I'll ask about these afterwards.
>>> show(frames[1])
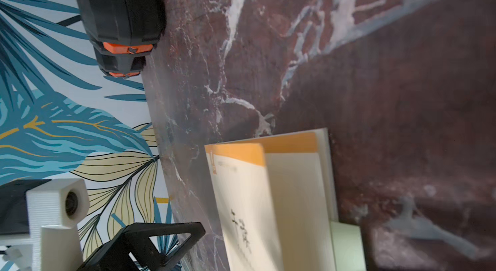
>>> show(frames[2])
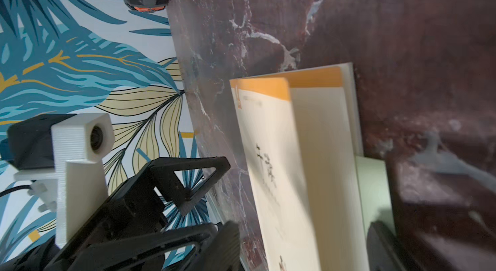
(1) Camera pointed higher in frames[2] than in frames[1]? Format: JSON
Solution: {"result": "no"}
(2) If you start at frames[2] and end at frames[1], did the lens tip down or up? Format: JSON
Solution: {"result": "up"}
